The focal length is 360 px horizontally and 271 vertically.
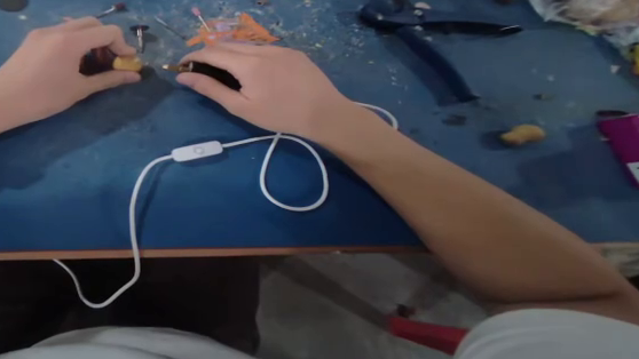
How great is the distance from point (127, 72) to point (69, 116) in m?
0.07

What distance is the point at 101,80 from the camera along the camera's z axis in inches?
9.56

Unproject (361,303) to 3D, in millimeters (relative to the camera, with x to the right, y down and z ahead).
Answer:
(87, 475, 1361)

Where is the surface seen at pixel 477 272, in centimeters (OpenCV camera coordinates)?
(9.8, 8.1, 35.8)

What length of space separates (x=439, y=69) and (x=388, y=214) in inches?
8.97

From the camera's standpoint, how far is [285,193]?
13.22 inches

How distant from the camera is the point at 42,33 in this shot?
186mm

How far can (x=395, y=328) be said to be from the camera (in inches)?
55.97

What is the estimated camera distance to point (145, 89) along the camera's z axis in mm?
285

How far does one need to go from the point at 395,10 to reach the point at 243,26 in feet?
0.59

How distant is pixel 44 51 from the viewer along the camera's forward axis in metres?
0.18

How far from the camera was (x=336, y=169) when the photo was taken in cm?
36.6

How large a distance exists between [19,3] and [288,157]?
32.8 cm

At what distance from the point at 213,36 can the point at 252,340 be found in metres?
0.57

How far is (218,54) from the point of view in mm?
272

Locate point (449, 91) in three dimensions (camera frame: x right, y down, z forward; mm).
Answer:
(131, -129, 466)

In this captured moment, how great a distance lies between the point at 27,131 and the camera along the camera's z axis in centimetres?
22.6
